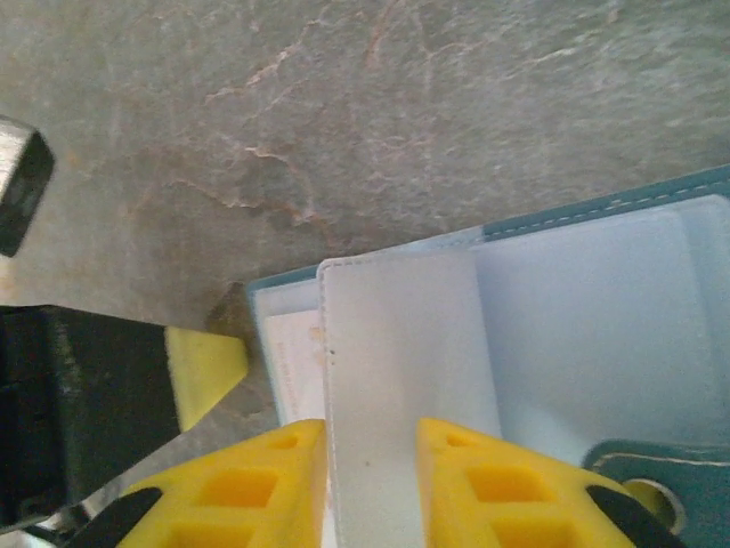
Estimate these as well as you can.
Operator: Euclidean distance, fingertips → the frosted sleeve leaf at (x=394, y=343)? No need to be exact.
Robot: 0.02 m.
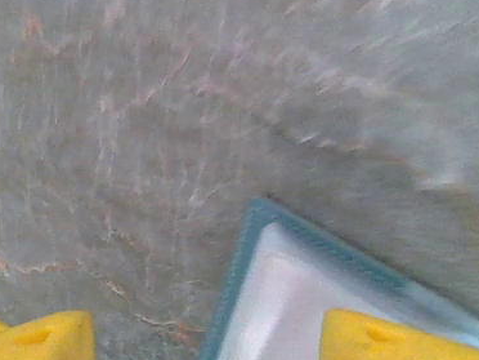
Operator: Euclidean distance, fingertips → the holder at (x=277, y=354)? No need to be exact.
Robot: 0.09 m.
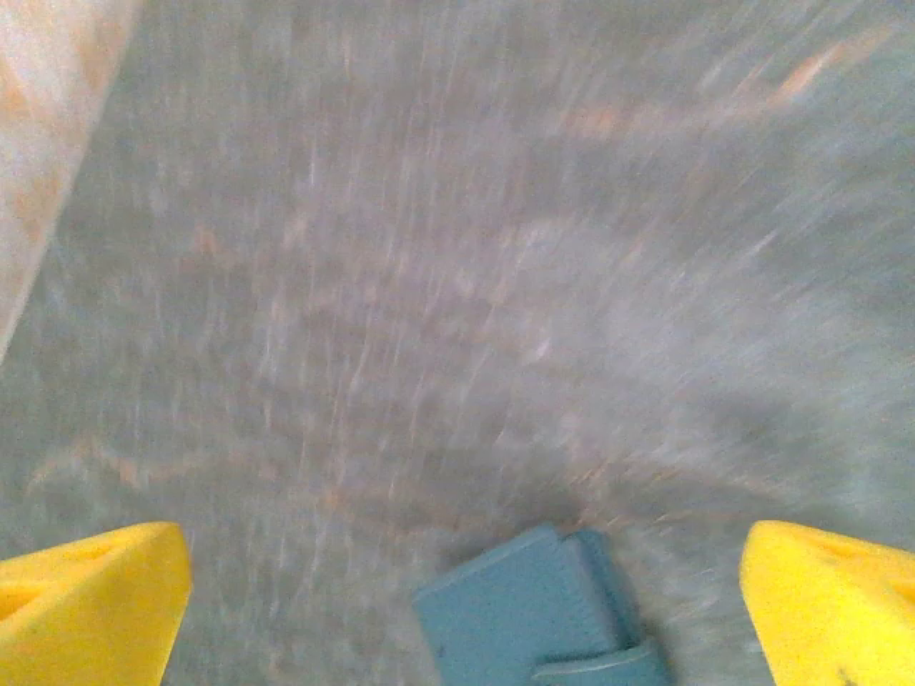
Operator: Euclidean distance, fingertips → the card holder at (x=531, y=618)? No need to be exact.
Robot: 0.13 m.
